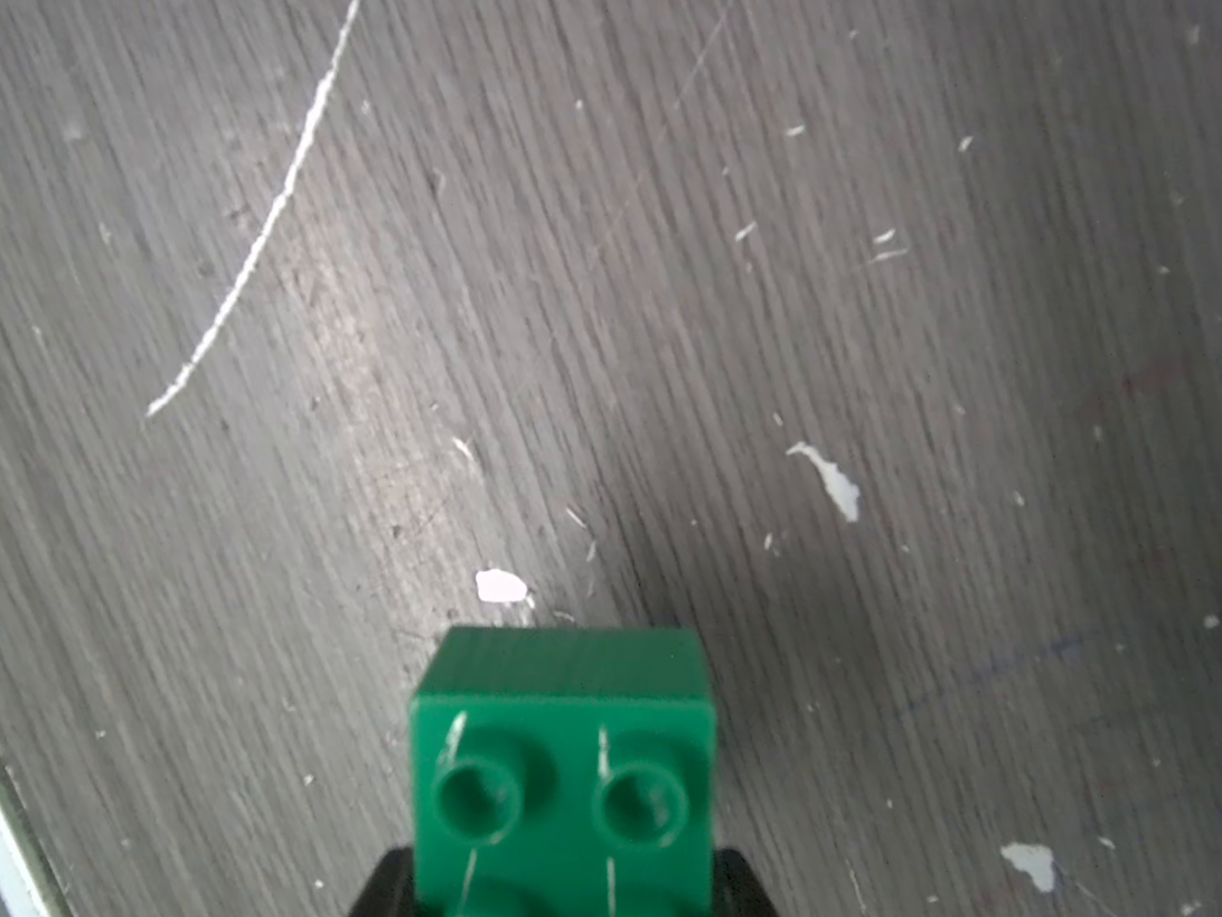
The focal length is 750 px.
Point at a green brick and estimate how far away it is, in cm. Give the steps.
Pixel: (561, 723)
Endpoints: (415, 875), (711, 875)
Size in the image = 711 − 415 = 296 px
True size ≈ 3.1 cm
Depth = focal length × true size / size in the image = 750 × 3.1 / 296 = 7.9 cm
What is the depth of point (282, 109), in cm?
12.9
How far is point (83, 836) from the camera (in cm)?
15.9
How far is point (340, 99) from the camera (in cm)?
12.8
